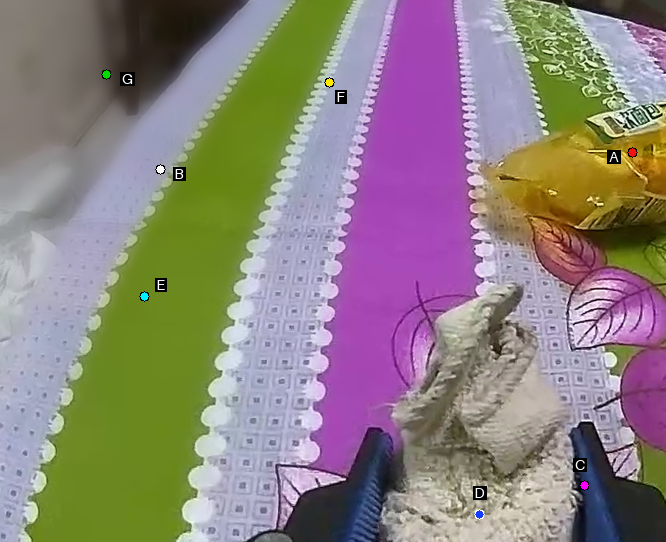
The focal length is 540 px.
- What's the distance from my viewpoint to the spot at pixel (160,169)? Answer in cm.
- 20.5cm
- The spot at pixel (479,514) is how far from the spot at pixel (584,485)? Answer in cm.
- 2.1cm
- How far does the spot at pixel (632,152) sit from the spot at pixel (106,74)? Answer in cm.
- 185.1cm
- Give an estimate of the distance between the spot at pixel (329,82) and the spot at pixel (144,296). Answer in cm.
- 14.9cm
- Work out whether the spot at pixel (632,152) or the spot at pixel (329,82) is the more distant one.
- the spot at pixel (329,82)
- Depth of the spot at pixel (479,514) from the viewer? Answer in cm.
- 9.0cm
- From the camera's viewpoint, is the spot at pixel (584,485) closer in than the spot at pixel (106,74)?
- yes
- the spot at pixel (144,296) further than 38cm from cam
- no
